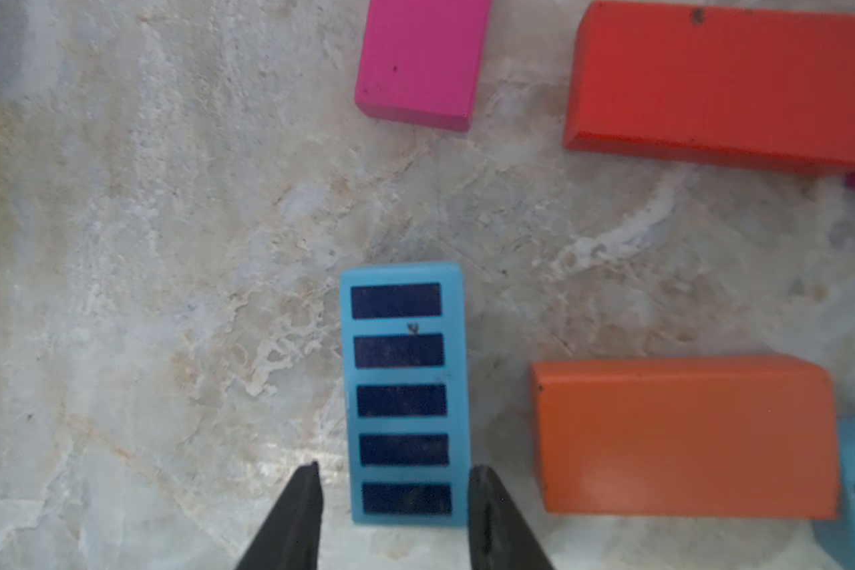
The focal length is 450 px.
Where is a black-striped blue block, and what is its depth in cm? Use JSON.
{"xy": [402, 391], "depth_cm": 10.5}
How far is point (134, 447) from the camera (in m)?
0.14
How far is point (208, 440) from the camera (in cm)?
13.3
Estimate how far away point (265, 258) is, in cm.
13.0
